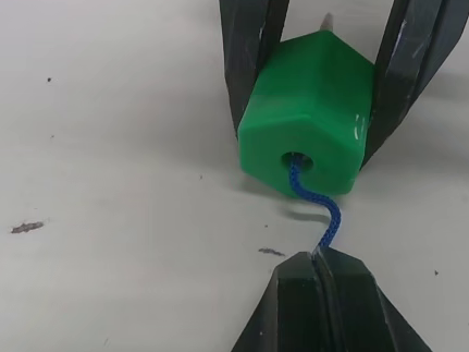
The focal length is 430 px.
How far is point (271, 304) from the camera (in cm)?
7.6
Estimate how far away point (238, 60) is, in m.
0.102
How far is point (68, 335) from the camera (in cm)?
9.3
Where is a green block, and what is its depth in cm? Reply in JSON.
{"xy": [309, 108], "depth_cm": 8.8}
